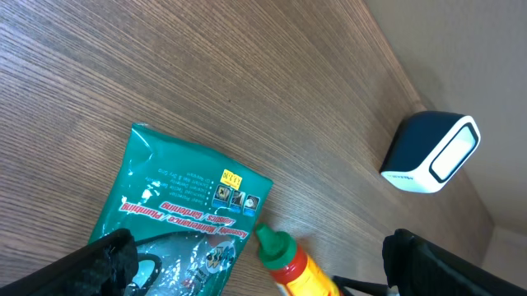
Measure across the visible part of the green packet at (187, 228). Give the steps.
True span ≈ 12.6 cm
Endpoints: (108, 199), (241, 249)
Apparent span = √((241 − 108)² + (249 − 199)²) = 142 px
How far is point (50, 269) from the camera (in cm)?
6.3
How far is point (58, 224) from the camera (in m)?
0.18
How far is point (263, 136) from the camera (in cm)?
27.4
